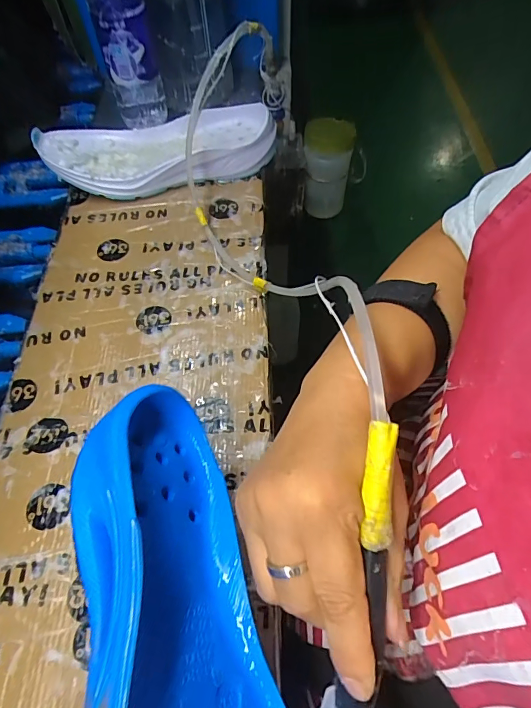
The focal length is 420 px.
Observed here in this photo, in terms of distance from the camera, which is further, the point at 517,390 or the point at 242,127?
the point at 242,127

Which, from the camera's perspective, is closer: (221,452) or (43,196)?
(221,452)

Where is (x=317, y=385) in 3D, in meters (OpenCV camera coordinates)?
(0.028, 0.017, 0.223)

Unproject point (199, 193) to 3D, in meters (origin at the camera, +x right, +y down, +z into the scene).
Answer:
(-0.081, -0.196, 0.515)

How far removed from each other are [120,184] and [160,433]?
34.7 centimetres

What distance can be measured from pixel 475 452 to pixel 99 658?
0.571ft

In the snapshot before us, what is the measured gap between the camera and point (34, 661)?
0.28m

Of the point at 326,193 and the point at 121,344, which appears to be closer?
the point at 121,344

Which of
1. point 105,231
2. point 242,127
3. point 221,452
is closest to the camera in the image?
point 221,452

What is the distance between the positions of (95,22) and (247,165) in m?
0.22

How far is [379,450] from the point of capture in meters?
0.17

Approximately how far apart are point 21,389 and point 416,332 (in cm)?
33.8

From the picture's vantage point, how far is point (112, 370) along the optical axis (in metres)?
0.39

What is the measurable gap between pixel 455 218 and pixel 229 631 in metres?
0.29

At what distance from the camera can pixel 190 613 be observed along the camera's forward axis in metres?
0.21

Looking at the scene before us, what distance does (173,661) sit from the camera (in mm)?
188

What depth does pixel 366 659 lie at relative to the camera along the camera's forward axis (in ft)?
0.52

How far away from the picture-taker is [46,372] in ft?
1.27

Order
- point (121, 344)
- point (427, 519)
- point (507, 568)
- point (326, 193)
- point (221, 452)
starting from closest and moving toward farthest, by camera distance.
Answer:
point (507, 568) → point (427, 519) → point (221, 452) → point (121, 344) → point (326, 193)

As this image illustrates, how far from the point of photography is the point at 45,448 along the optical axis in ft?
1.15

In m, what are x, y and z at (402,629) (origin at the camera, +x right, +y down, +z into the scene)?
(0.056, 0.113, 0.172)

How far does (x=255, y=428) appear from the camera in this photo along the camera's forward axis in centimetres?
35.3

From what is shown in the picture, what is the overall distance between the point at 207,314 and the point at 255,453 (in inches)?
5.86
